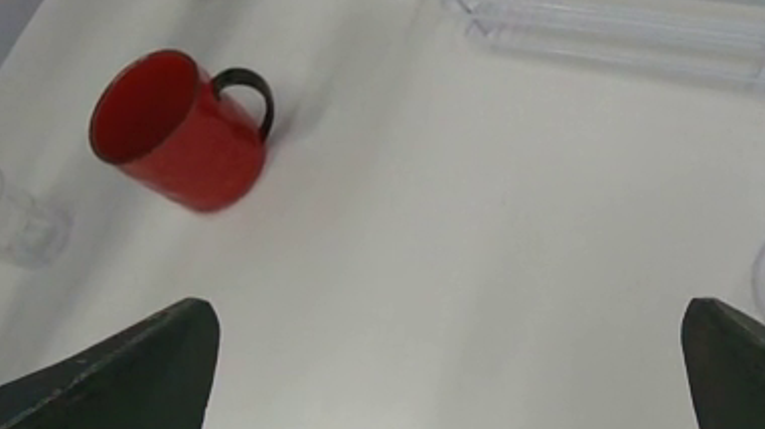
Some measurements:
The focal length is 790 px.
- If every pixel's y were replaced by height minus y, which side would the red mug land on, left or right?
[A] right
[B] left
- B
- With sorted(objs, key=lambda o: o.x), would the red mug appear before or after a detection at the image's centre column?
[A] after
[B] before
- B
